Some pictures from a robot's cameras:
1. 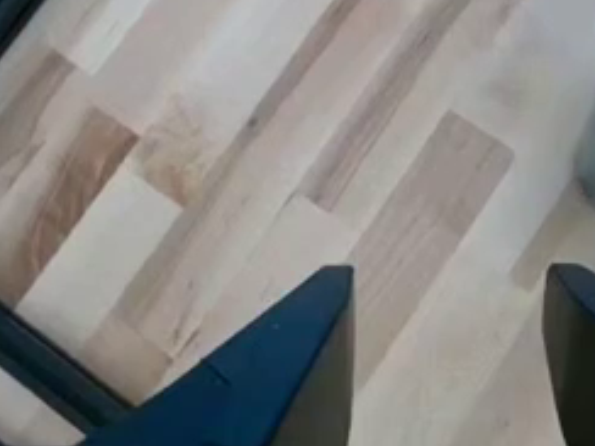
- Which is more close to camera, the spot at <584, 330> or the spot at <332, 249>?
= spot at <584, 330>
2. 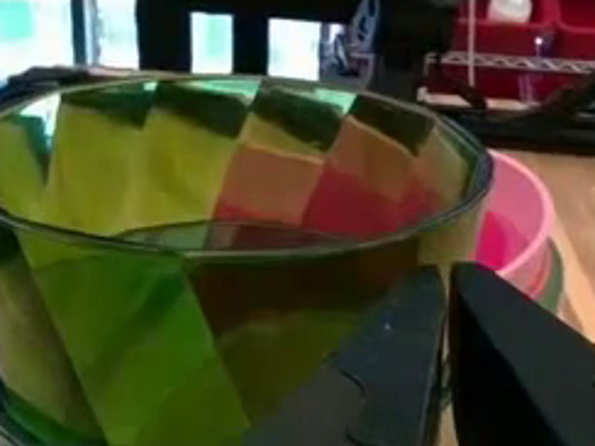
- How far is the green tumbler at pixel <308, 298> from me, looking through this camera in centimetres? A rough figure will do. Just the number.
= 11
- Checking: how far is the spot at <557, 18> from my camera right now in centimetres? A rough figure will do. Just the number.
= 141
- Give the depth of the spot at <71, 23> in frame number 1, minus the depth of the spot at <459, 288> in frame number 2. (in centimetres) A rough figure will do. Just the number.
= 36
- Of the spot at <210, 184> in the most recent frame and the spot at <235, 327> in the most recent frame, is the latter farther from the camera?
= Nope.
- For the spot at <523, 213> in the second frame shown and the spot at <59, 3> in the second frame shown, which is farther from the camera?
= spot at <59, 3> in the second frame shown
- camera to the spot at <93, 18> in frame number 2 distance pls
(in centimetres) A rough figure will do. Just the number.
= 218
